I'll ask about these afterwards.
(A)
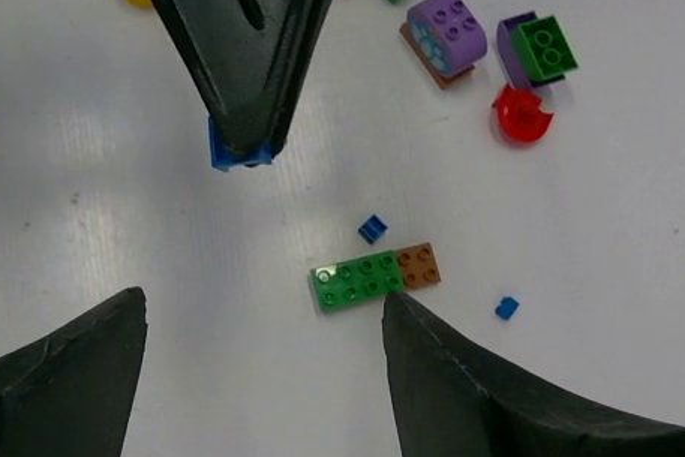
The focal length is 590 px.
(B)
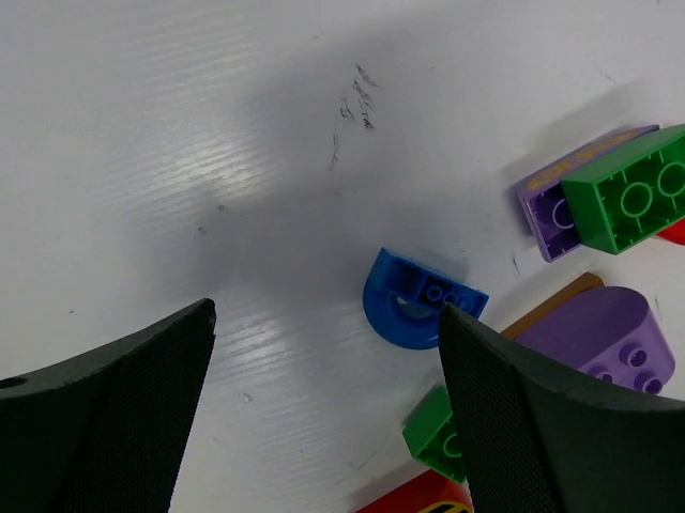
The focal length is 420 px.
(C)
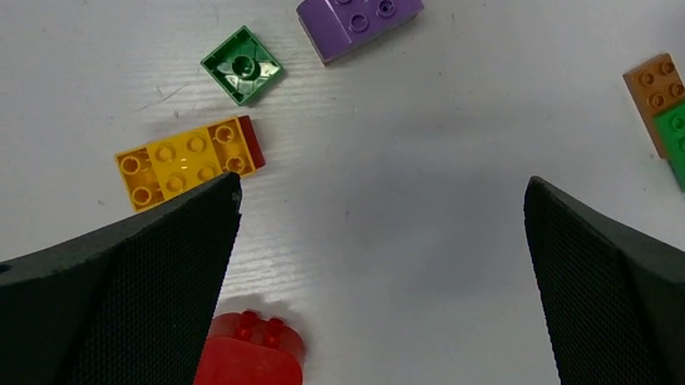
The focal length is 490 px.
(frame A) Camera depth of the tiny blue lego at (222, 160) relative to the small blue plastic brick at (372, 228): closer.
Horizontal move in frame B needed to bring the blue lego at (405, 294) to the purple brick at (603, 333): right.
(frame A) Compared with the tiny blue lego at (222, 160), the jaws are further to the right in the image.
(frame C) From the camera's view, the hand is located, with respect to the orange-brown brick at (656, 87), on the left.
